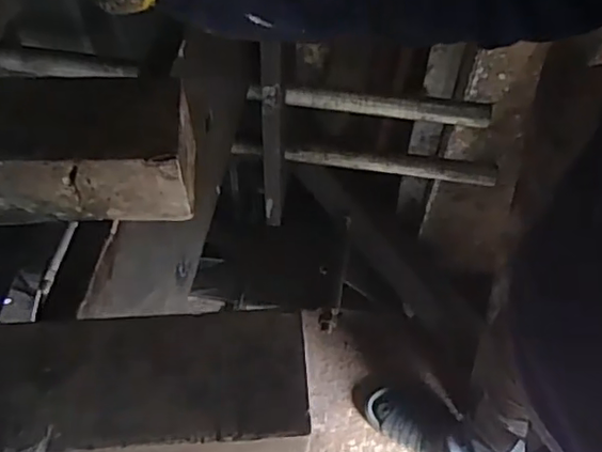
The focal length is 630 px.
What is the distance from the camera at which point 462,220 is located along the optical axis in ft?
3.78

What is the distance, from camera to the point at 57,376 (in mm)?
222

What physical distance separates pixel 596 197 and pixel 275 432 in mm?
271

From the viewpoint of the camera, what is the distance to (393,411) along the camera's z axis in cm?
119.0

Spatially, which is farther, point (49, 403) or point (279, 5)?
point (279, 5)

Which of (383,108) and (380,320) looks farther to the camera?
(380,320)

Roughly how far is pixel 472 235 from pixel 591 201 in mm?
824

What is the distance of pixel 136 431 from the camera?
0.694 feet

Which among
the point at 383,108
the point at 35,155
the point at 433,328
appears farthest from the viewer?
the point at 433,328

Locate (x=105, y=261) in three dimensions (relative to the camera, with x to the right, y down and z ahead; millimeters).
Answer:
(-97, 18, 312)

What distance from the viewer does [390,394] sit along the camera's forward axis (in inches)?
48.46

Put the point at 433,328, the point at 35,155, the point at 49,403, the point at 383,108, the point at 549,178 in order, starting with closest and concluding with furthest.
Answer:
the point at 49,403, the point at 35,155, the point at 383,108, the point at 549,178, the point at 433,328

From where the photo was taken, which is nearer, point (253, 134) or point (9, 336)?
point (9, 336)

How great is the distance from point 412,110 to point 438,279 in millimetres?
692

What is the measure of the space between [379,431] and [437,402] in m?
0.13

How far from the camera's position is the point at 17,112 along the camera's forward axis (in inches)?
11.24

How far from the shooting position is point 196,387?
0.22 meters

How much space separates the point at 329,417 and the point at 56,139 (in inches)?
41.13

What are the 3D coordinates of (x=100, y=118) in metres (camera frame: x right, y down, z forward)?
(-0.088, -0.047, 0.283)

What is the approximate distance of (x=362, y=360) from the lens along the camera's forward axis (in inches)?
50.62

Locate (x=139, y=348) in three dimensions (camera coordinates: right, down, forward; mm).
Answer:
(-58, 45, 227)

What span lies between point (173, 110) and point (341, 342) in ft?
3.52

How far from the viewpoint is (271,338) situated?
0.764 ft
